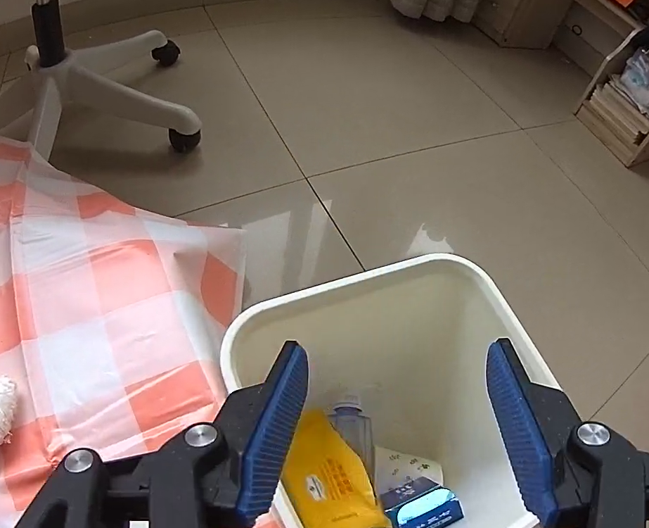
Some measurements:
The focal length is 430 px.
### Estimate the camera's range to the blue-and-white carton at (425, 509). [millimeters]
318

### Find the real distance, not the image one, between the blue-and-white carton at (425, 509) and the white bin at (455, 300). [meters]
0.188

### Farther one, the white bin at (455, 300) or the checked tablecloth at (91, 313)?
white bin

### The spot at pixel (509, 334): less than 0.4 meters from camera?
yep

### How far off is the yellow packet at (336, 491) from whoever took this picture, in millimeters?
350

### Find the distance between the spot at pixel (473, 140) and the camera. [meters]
0.903

